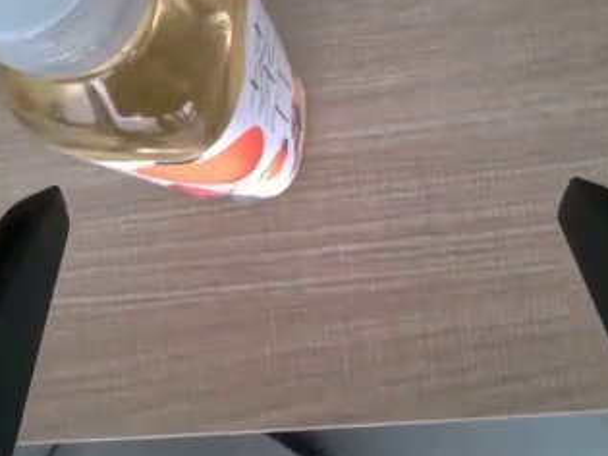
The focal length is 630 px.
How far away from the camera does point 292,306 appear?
0.28m

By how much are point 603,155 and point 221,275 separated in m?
0.17

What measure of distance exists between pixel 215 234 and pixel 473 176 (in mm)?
118

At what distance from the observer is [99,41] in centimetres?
12.8

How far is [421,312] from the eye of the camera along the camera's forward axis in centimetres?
27.8

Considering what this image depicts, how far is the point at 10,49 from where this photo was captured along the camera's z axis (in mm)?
121

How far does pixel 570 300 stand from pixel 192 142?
0.615 ft

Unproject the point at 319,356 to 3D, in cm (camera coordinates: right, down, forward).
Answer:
(0.7, 5.7, 28.1)

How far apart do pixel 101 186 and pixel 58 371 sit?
0.09 meters

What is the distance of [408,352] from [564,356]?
0.211 ft

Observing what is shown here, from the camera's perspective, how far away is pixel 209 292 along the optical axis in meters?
0.29

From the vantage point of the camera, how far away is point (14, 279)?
95 millimetres

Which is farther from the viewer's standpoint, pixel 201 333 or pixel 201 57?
pixel 201 333

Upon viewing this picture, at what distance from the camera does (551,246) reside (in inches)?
10.83

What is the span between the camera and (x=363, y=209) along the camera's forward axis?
0.932 ft

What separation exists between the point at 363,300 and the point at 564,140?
0.11 meters

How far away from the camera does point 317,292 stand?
28.3cm

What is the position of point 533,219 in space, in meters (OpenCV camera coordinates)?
(0.098, -0.004, 0.276)

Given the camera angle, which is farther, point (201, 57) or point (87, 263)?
point (87, 263)

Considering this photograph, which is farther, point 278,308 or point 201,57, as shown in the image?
point 278,308

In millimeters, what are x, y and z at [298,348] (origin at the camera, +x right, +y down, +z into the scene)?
(-3, 54, 282)
